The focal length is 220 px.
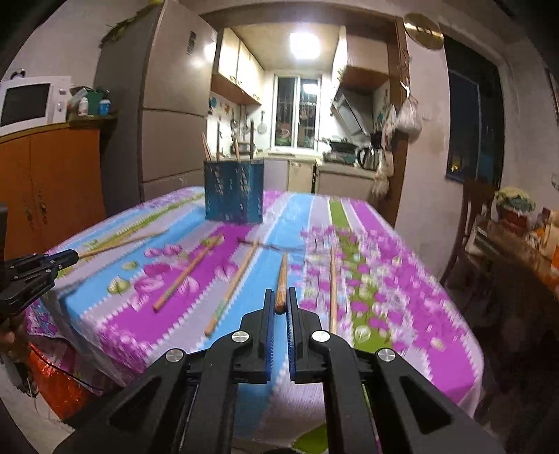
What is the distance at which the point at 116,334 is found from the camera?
158mm

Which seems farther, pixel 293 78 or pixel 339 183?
pixel 293 78

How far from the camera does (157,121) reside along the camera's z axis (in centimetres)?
79.7

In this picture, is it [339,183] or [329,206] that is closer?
[329,206]

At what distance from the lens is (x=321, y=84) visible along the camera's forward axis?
2.876 m

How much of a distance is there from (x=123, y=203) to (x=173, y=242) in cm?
81.7

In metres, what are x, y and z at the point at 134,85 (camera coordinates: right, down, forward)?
(-0.681, -0.722, 0.650)

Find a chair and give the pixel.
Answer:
(472, 231)

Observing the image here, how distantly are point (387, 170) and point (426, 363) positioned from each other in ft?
4.720

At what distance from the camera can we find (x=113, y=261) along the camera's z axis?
0.944ft

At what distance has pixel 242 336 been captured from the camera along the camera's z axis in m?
0.078

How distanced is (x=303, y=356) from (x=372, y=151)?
183.7 centimetres

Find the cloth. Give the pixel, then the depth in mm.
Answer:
[402, 314], 214 mm

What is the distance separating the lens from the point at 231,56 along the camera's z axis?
164.0 cm

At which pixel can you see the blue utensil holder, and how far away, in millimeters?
(233, 191), 449 millimeters

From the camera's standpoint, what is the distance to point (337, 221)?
52.7cm

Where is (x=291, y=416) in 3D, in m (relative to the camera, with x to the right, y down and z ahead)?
(0.010, 0.134, 0.120)

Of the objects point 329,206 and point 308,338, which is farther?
point 329,206

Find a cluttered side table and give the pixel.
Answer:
(524, 244)

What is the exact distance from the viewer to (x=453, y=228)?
128.6cm

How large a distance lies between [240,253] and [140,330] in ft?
0.673
